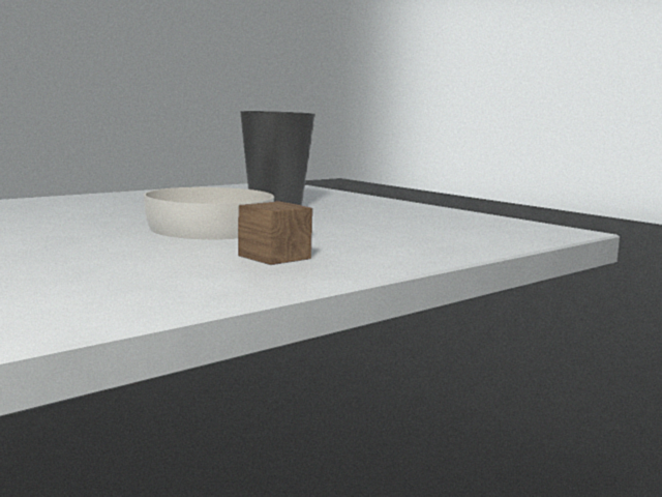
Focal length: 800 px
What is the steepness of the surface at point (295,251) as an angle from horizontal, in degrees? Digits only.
90
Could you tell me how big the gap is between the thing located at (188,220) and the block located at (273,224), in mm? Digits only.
57
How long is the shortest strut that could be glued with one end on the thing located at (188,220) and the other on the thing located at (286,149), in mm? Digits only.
65
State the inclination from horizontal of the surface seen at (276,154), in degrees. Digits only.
83
